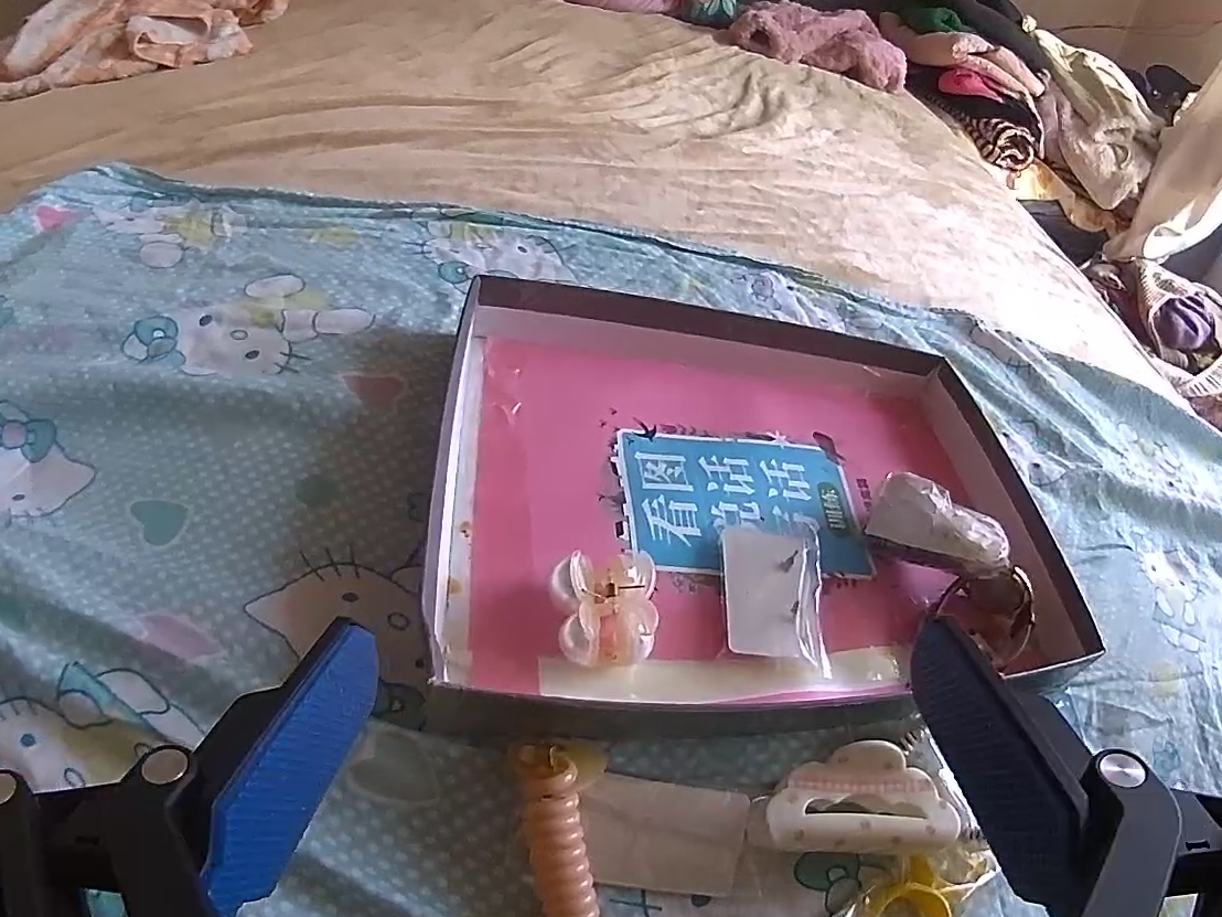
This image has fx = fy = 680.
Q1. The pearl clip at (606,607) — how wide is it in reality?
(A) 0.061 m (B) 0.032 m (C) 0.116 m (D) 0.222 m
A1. (B)

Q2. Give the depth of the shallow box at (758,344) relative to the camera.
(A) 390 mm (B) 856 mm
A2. (A)

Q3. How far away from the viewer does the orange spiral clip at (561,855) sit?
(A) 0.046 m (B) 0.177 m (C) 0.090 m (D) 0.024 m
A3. (B)

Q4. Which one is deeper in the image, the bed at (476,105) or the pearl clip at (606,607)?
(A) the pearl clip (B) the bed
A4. (B)

